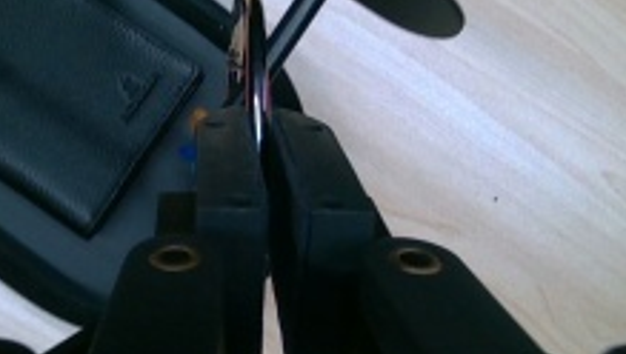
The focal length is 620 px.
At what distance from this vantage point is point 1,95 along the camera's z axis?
277 millimetres

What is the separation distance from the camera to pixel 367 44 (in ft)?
0.998

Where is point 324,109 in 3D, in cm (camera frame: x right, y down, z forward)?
(0.4, -3.2, 30.2)

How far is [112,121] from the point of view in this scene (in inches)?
11.19

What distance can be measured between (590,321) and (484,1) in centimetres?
15.9

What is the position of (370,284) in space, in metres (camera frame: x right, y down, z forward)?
(0.006, 0.012, 0.074)

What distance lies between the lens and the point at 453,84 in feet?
1.017

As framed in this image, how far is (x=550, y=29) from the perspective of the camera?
31.6 centimetres

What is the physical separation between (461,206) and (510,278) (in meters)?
0.040

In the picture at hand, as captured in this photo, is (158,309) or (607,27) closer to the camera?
(158,309)

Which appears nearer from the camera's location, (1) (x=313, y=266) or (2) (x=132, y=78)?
(1) (x=313, y=266)

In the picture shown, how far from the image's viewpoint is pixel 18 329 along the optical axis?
0.281m

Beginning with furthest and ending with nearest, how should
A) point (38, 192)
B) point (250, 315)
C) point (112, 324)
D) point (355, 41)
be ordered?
point (355, 41) → point (38, 192) → point (250, 315) → point (112, 324)

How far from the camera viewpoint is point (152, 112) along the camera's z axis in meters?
0.287

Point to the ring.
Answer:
(250, 52)

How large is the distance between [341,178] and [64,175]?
22.5cm

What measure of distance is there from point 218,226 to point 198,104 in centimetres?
22.2

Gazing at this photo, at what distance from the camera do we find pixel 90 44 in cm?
28.3
